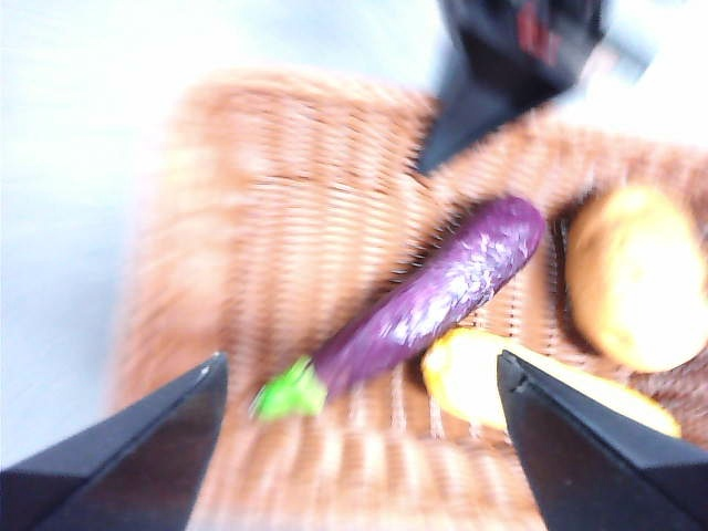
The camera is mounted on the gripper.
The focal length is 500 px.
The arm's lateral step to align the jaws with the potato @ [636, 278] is thirteen centimetres to the right.
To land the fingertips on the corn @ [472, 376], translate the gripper five centimetres to the right, six centimetres down and nine centimetres forward.
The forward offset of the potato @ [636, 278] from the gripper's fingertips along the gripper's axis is ten centimetres.
